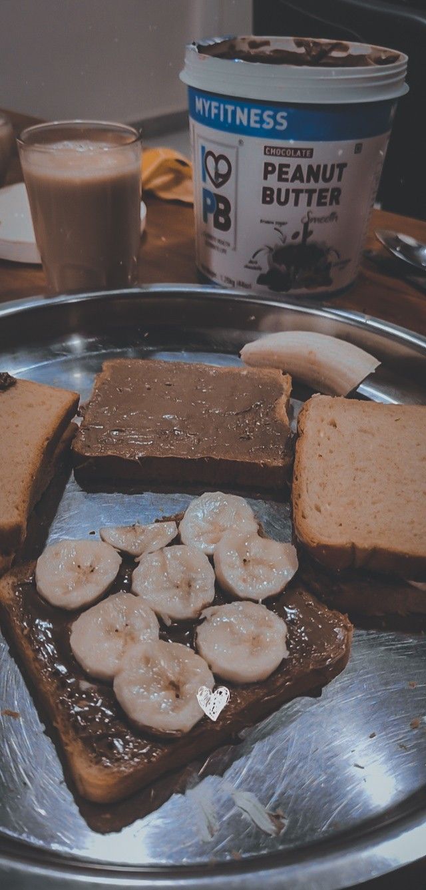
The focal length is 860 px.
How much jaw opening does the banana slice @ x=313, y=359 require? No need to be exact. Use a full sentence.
The span of the banana slice @ x=313, y=359 from edge to edge is 3 cm.
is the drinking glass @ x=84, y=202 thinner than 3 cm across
no
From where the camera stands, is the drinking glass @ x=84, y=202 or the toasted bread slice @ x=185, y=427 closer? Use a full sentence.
Of the drinking glass @ x=84, y=202 and the toasted bread slice @ x=185, y=427, the lower depth value goes to the toasted bread slice.
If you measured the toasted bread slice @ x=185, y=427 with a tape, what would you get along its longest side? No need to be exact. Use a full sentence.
The true length of the toasted bread slice @ x=185, y=427, not its pixel size, is 10 cm.
